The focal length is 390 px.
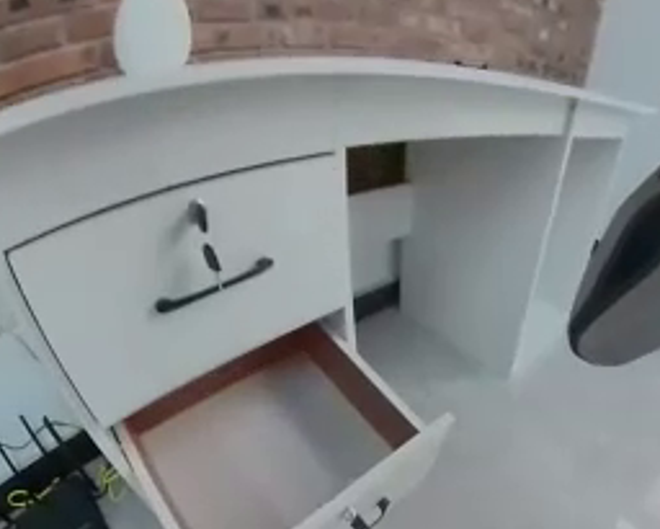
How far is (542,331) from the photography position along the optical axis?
1081mm

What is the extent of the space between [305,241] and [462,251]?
0.668m

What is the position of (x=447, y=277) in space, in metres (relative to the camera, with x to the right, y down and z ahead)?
(0.320, 0.029, 1.082)

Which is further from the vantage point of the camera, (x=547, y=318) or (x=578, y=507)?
(x=547, y=318)

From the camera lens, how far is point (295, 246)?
0.443 m

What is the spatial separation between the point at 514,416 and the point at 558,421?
0.121 meters

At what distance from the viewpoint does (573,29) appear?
1.355 m

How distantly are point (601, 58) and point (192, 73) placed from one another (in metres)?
1.863

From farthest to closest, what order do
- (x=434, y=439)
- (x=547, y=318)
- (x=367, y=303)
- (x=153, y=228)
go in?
(x=367, y=303)
(x=547, y=318)
(x=434, y=439)
(x=153, y=228)

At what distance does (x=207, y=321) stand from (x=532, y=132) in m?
0.582

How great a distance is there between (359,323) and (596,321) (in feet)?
3.790

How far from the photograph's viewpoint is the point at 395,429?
48.5 cm

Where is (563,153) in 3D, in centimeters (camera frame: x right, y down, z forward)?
(43.4, -24.6, 69.6)

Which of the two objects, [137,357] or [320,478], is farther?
[320,478]

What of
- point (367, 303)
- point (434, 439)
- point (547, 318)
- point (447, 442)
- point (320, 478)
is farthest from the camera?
point (367, 303)

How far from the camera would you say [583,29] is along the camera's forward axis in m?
1.383

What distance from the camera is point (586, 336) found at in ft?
0.484

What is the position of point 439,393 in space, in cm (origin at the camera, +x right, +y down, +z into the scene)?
(27.2, 33.3, 96.4)

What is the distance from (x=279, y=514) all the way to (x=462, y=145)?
847mm

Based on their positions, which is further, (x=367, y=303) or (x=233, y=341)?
(x=367, y=303)

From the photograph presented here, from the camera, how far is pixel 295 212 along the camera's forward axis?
43.0 cm

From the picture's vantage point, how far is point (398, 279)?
1.317 meters

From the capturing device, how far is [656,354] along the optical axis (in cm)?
99.1
